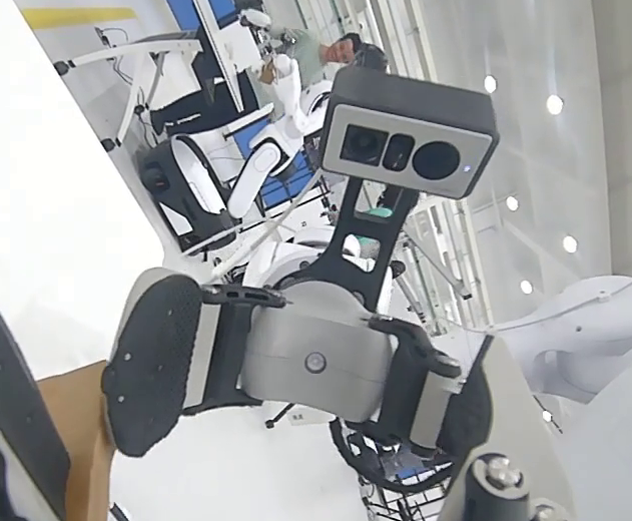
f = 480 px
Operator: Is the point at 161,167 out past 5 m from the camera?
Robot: no
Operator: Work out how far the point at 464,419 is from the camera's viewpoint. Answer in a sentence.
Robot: The point at 464,419 lies at roughly 0.11 m from the camera.
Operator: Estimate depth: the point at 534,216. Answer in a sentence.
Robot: Seen from the camera, the point at 534,216 lies at a depth of 6.67 m.
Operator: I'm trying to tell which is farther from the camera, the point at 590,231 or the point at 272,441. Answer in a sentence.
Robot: When the point at 590,231 and the point at 272,441 are compared by camera distance, the farther is the point at 590,231.
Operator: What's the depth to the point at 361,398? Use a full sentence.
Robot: The camera's distance to the point at 361,398 comes out to 0.19 m.
